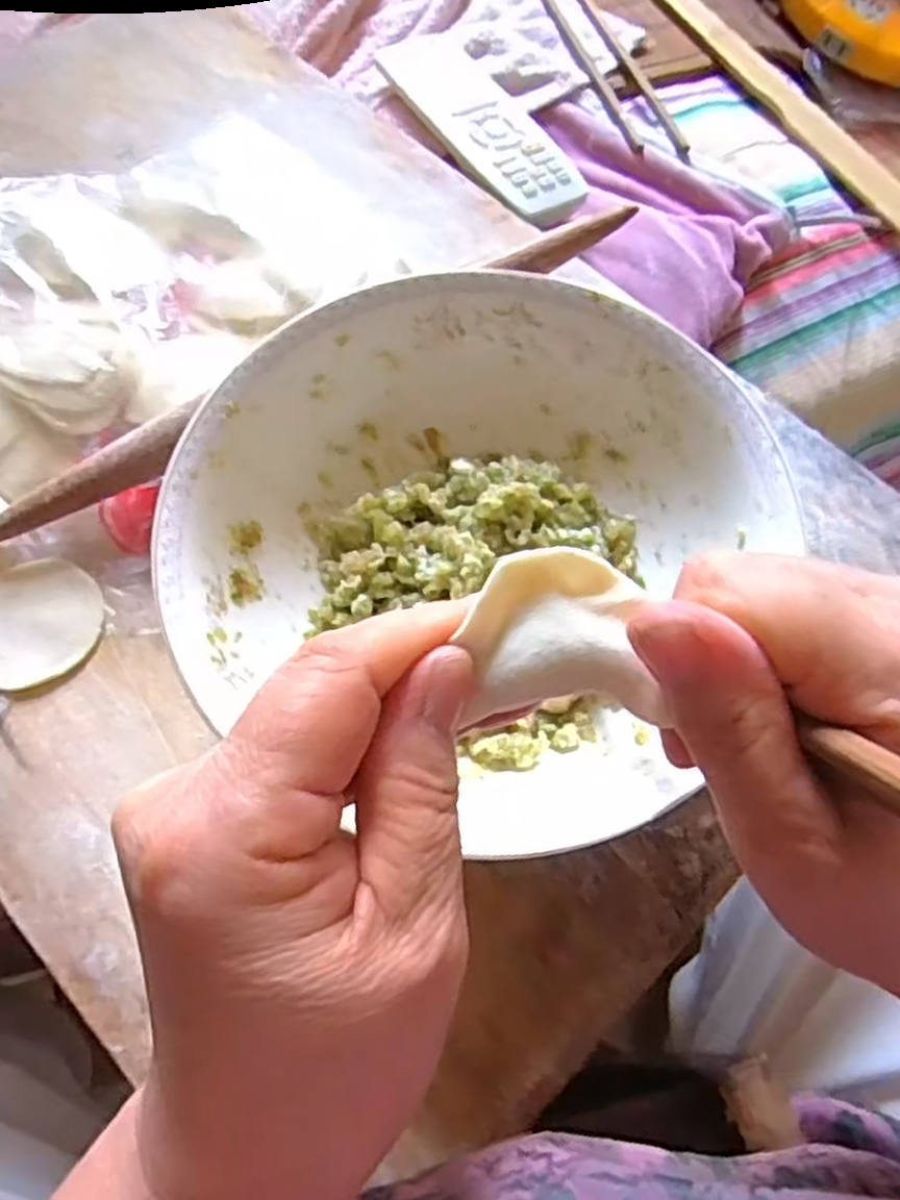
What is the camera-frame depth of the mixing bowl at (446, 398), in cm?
30.8
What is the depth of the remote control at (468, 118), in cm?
46.5
